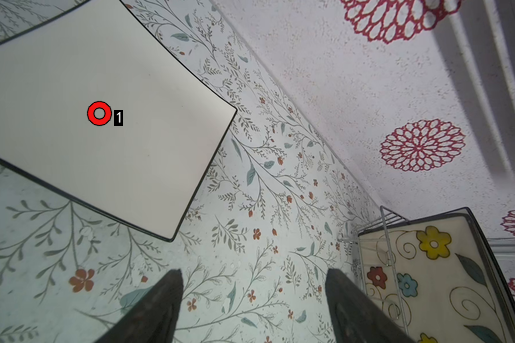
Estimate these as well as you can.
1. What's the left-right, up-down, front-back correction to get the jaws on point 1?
160 mm to the left; 47 mm up; 147 mm forward.
